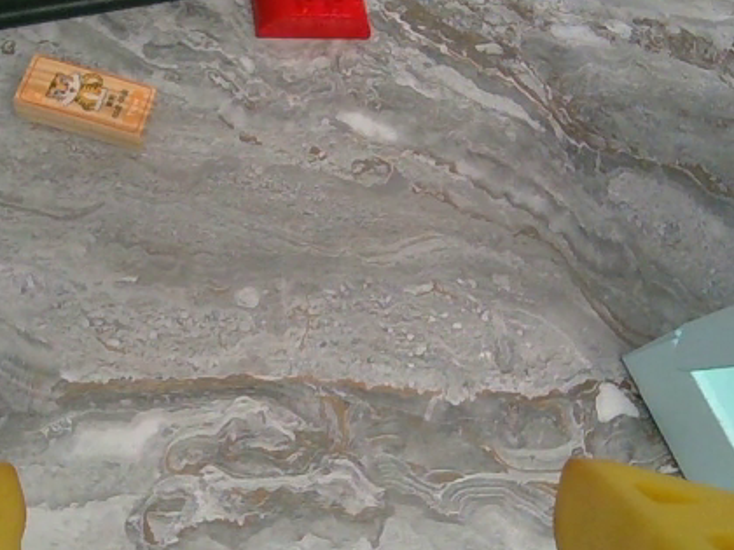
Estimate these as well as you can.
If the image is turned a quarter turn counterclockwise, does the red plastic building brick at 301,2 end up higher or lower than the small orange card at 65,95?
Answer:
higher
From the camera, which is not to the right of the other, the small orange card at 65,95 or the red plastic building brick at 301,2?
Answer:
the small orange card
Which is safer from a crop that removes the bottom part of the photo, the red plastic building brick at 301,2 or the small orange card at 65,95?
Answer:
the red plastic building brick
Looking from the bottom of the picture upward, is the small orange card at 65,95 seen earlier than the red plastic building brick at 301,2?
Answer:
yes
